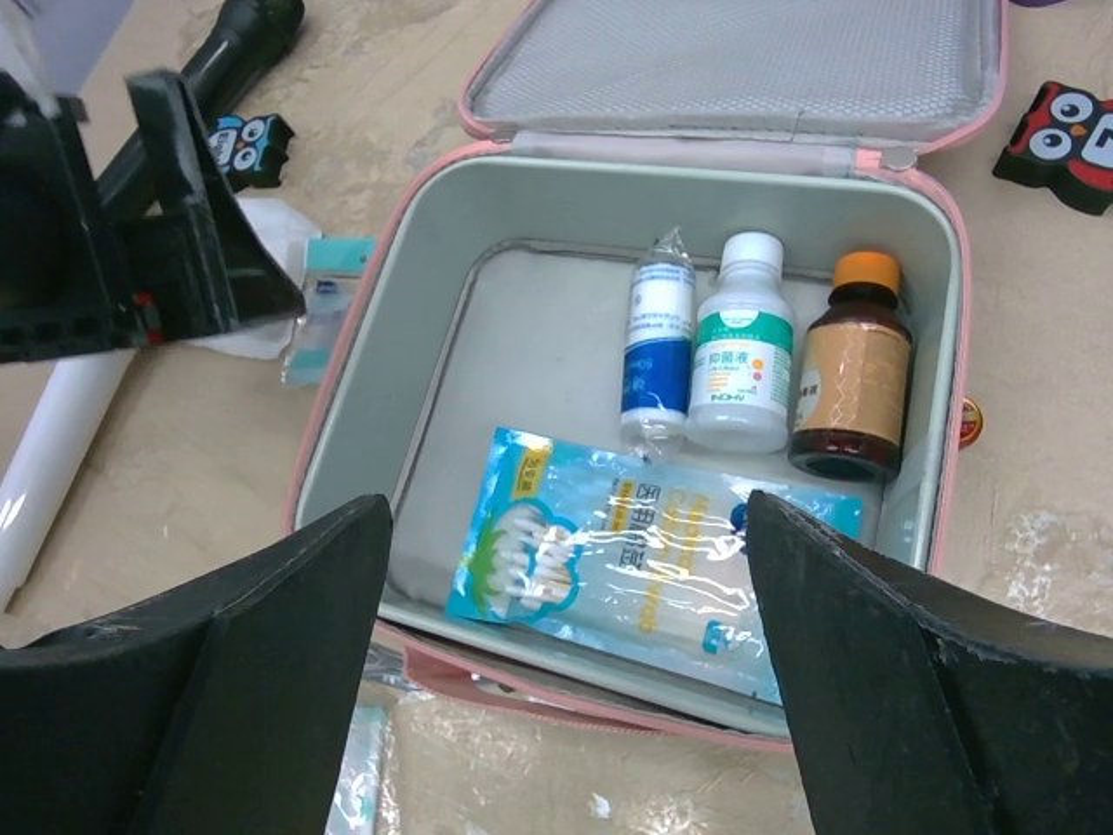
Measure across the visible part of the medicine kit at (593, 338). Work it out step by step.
Physical size: about 25.5 cm
Edge pixels: (351, 309), (962, 384)
Size in pixels = sqrt((962 - 351)^2 + (384 - 309)^2) = 616 px
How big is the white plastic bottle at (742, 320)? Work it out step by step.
Physical size: about 10.3 cm
Edge pixels: (735, 450), (748, 233)
Size in pixels = sqrt((748 - 735)^2 + (450 - 233)^2) = 217 px
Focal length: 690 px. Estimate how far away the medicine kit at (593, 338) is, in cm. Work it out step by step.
Depth = focal length * physical size / size in pixels = 690 * 25.5 / 616 = 28.6 cm
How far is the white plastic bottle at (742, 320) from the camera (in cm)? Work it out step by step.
Depth = focal length * physical size / size in pixels = 690 * 10.3 / 217 = 32.8 cm
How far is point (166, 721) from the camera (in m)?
0.069
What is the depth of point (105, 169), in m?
0.479
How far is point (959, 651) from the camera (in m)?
0.067
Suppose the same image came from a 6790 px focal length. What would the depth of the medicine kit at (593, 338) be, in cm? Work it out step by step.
Depth = focal length * physical size / size in pixels = 6790 * 25.5 / 616 = 281.1 cm
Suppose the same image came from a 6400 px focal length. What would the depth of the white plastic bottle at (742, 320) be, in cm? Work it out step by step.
Depth = focal length * physical size / size in pixels = 6400 * 10.3 / 217 = 303.8 cm
